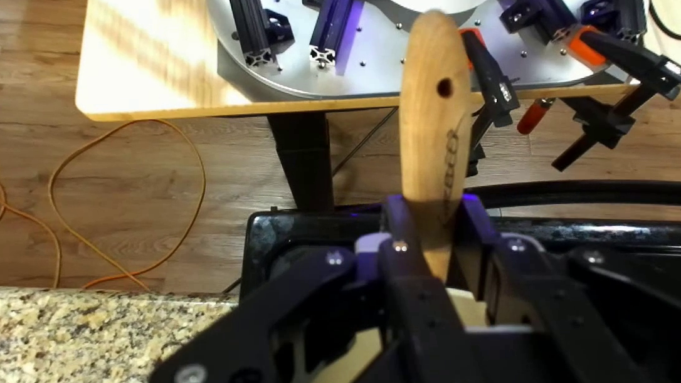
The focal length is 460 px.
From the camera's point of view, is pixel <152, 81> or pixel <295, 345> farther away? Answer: pixel <152, 81>
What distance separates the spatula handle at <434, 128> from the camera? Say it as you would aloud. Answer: one hundred fifty-two millimetres
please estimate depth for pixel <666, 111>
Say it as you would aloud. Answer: one thousand four hundred twenty-eight millimetres
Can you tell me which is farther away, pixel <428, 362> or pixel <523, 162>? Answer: pixel <523, 162>
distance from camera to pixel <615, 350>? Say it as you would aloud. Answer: seventy-eight millimetres
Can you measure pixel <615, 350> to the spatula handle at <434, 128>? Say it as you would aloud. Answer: ninety millimetres
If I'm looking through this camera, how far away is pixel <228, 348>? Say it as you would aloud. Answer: ninety-one millimetres
